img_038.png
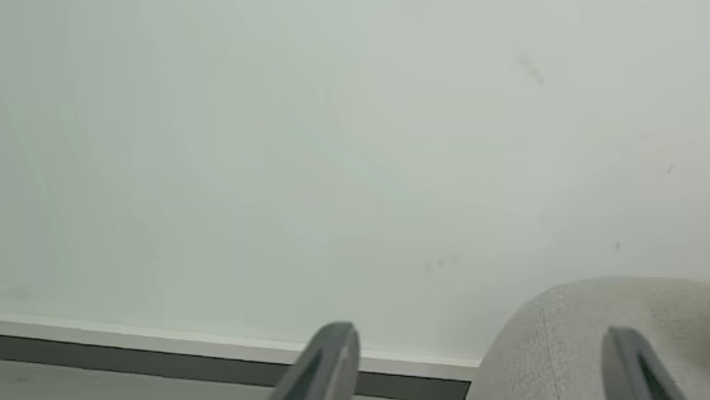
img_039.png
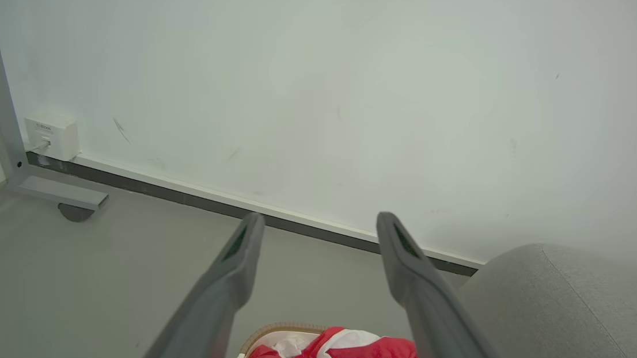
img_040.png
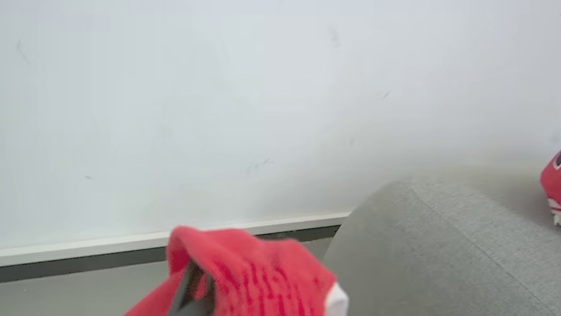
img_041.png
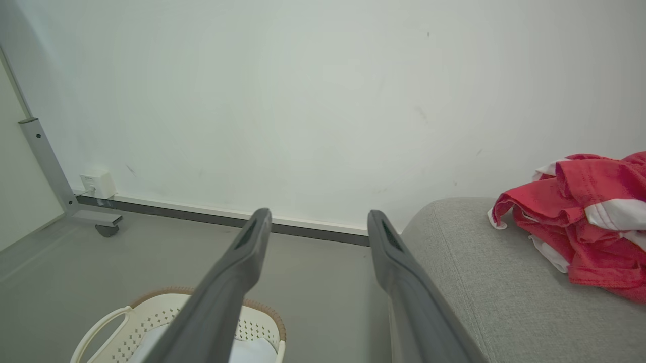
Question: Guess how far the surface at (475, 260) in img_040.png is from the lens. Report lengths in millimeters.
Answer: About 444 mm from the camera.

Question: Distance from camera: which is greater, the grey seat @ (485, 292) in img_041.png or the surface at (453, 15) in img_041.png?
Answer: The surface at (453, 15) in img_041.png is further away.

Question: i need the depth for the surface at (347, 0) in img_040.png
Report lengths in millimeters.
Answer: I'd say 617 mm.

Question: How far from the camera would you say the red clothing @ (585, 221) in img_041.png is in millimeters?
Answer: About 224 mm from the camera.

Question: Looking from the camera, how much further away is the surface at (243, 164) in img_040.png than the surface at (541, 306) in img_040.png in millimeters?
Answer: by 286 mm

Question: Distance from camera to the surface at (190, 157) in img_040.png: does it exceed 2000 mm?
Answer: no

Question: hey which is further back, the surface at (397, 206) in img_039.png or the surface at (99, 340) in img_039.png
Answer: The surface at (397, 206) in img_039.png.

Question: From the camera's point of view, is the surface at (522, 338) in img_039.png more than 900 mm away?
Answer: no

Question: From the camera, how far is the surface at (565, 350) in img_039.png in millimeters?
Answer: The camera is 404 mm from the surface at (565, 350) in img_039.png.

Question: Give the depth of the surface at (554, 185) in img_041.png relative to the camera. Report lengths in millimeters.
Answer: About 264 mm.

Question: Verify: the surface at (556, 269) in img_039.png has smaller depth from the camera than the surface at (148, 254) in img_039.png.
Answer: yes

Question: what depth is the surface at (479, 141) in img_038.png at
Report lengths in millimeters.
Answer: The depth is 642 mm.

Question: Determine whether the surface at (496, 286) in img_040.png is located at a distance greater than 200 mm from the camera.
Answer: yes

